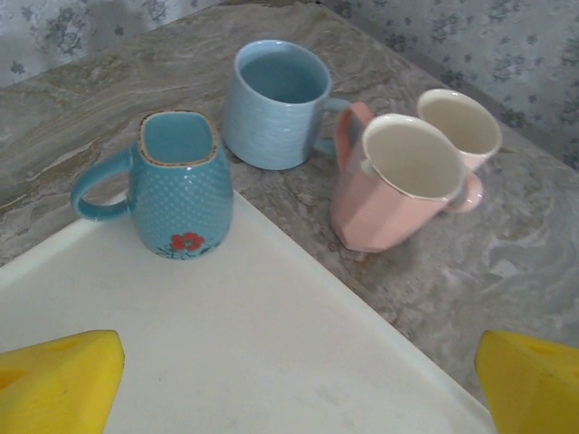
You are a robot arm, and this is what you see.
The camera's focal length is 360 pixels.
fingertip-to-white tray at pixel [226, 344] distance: 0.195 m
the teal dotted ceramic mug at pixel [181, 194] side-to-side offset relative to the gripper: left 0.077 m
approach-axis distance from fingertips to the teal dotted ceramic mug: 0.147 m
